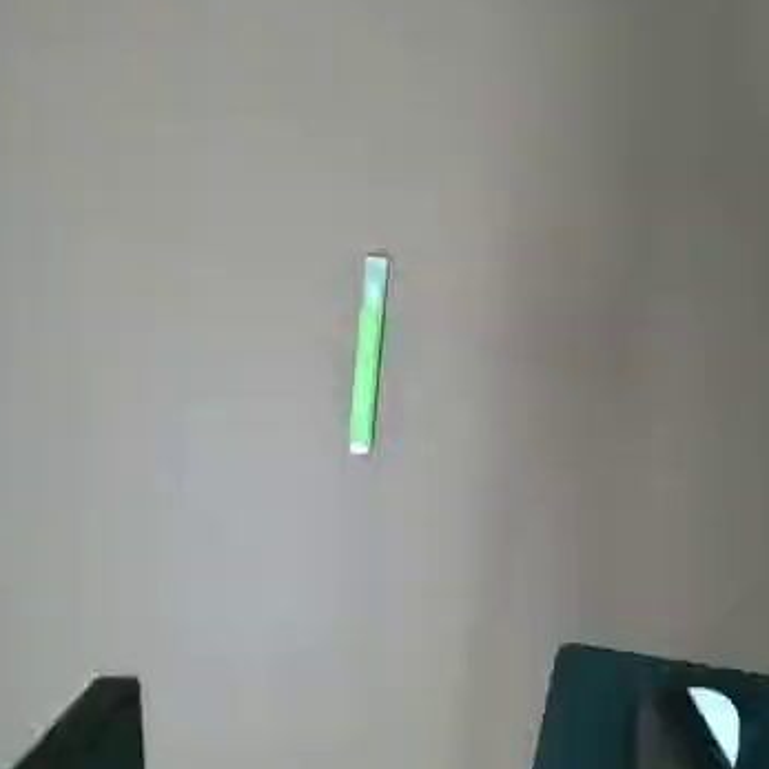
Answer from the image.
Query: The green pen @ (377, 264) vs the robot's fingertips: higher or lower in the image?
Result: higher
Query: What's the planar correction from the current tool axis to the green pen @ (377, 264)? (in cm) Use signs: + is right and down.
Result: (-4.3, -9.7)
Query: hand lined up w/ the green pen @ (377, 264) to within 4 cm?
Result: nope
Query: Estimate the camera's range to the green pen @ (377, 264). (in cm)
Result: 57.8
